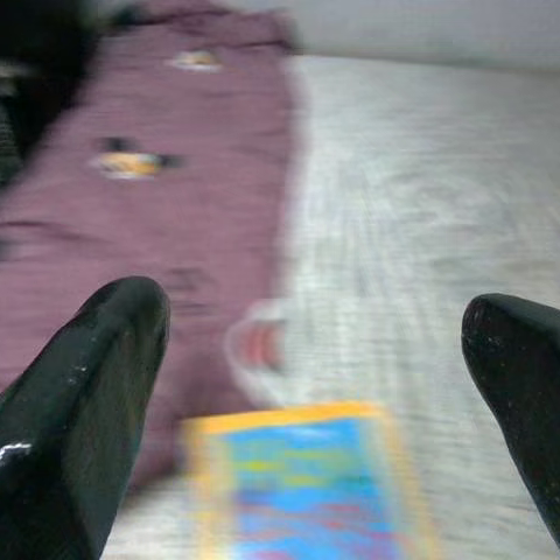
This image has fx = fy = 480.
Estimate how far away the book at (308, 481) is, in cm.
37.8
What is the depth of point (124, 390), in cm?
7.7
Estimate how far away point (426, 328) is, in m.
0.527
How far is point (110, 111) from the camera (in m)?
0.860
